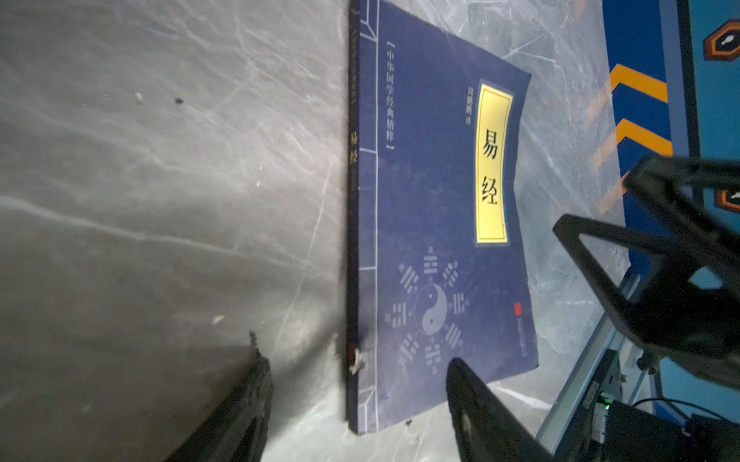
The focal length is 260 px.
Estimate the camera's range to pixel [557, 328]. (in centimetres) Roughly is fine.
25

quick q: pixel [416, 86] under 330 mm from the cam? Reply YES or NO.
YES

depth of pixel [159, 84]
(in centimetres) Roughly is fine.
8

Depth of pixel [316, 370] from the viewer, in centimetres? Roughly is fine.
11

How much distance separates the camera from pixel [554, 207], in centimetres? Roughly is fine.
26

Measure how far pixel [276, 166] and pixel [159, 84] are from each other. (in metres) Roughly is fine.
0.04

